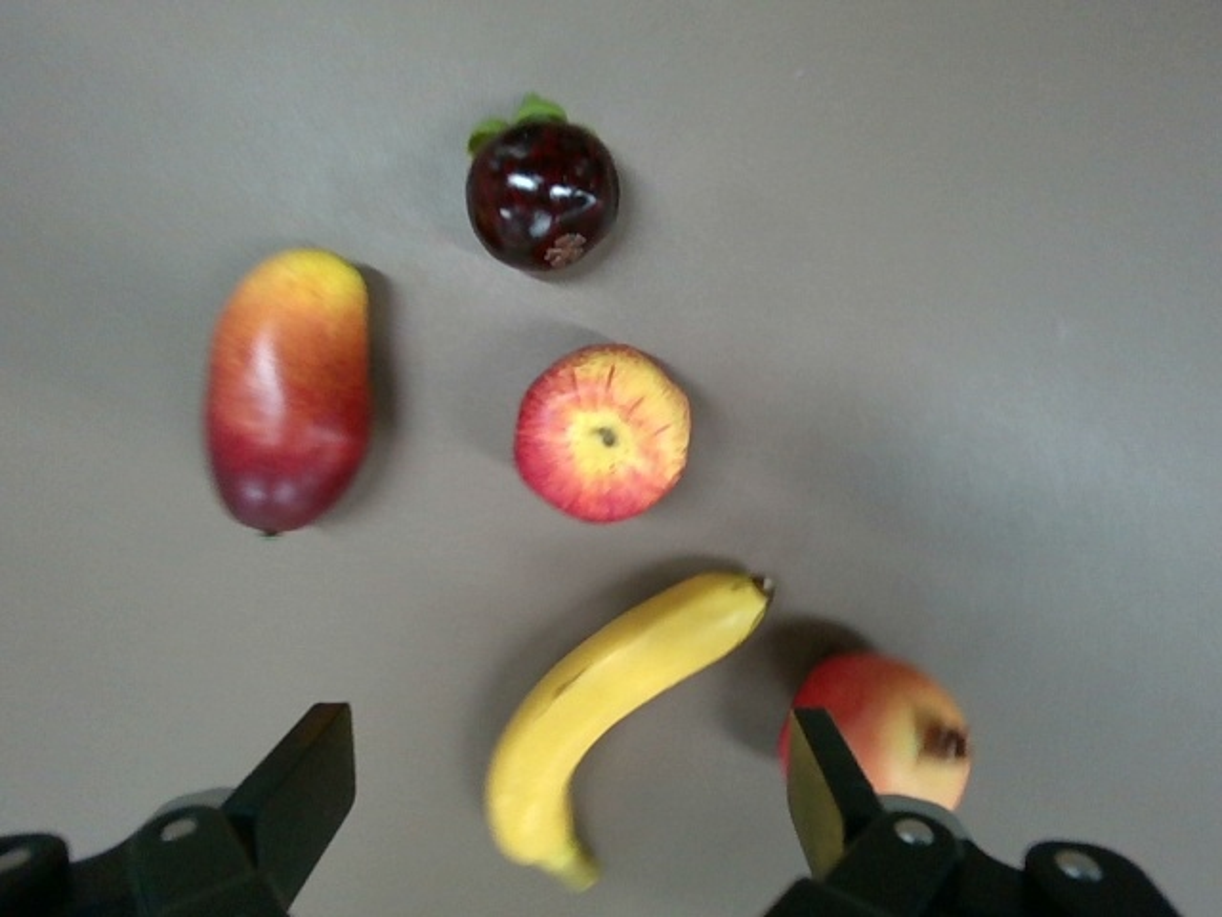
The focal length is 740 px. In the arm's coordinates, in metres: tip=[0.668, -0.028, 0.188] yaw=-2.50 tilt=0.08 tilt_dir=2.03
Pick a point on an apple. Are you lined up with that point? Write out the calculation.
Apple: at (604, 419)
Spot straight below the gripper: (601, 531)
Gap right in the picture: about 0.005 m
Gap up in the picture: about 0.060 m
Picture right, in the arm's axes = (cos(yaw), sin(yaw)) = (cos(-2.50), sin(-2.50)) = (-0.801, -0.598)
Picture up, in the arm's axes = (-sin(yaw), cos(yaw)) = (0.598, -0.801)
Move = gap right * picture right + gap up * picture up = 0.005 * (-0.801, -0.598) + 0.060 * (0.598, -0.801) = (0.032, -0.051) m
New position = tip + move = (0.668, -0.028) + (0.032, -0.051) = (0.700, -0.079) m
Distance to move = sqrt(0.032^2 + (-0.051)^2) = 0.060 m
Lined up (within 0.02 m)? 0.060 >= 0.02, so no
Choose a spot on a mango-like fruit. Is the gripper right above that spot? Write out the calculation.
Mango-like fruit: at (291, 396)
Spot straight below the gripper: (601, 531)
Gap right in the picture: about -0.119 m
Gap up in the picture: about 0.071 m
Picture right, in the arm's axes = (cos(yaw), sin(yaw)) = (cos(-2.50), sin(-2.50)) = (-0.801, -0.598)
Picture up, in the arm's axes = (-sin(yaw), cos(yaw)) = (0.598, -0.801)
Move = gap right * picture right + gap up * picture up = -0.119 * (-0.801, -0.598) + 0.071 * (0.598, -0.801) = (0.138, 0.014) m
New position = tip + move = (0.668, -0.028) + (0.138, 0.014) = (0.806, -0.014) m
Distance to move = sqrt(0.138^2 + 0.014^2) = 0.139 m
Lined up (within 0.02 m)? 0.139 >= 0.02, so no
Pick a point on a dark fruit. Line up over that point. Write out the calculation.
Dark fruit: at (541, 180)
Spot straight below the gripper: (601, 531)
Gap right in the picture: about -0.016 m
Gap up in the picture: about 0.148 m
Picture right, in the arm's axes = (cos(yaw), sin(yaw)) = (cos(-2.50), sin(-2.50)) = (-0.801, -0.598)
Picture up, in the arm's axes = (-sin(yaw), cos(yaw)) = (0.598, -0.801)
Move = gap right * picture right + gap up * picture up = -0.016 * (-0.801, -0.598) + 0.148 * (0.598, -0.801) = (0.101, -0.109) m
New position = tip + move = (0.668, -0.028) + (0.101, -0.109) = (0.769, -0.137) m
Distance to move = sqrt(0.101^2 + (-0.109)^2) = 0.149 m
Lined up before the move (within 0.02 m)? 0.149 >= 0.02, so no
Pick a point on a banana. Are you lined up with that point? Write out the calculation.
Banana: at (694, 621)
Spot straight below the gripper: (601, 531)
Gap right in the picture: about 0.040 m
Gap up in the picture: about -0.033 m
Picture right, in the arm's axes = (cos(yaw), sin(yaw)) = (cos(-2.50), sin(-2.50)) = (-0.801, -0.598)
Picture up, in the arm's axes = (-sin(yaw), cos(yaw)) = (0.598, -0.801)
Move = gap right * picture right + gap up * picture up = 0.040 * (-0.801, -0.598) + (-0.033) * (0.598, -0.801) = (-0.052, 0.003) m
New position = tip + move = (0.668, -0.028) + (-0.052, 0.003) = (0.616, -0.025) m
Distance to move = sqrt((-0.052)^2 + 0.003^2) = 0.052 m
Lined up (within 0.02 m)? 0.052 >= 0.02, so no
